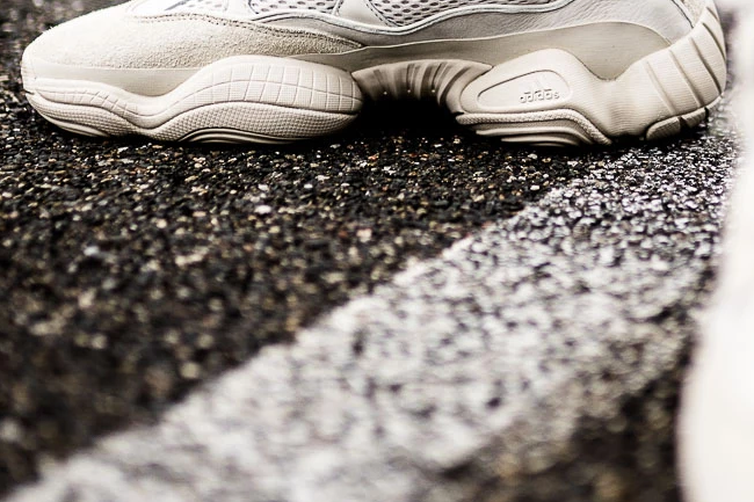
The depth of the chunky rubber outsole located at <451, 82> is 92.5 cm.
From the viewpoint of this photo, the surface at <400, 319> is 72.8 cm away.
Between the surface at <466, 88> and the surface at <651, 485>, the one lying at greater depth is the surface at <466, 88>.
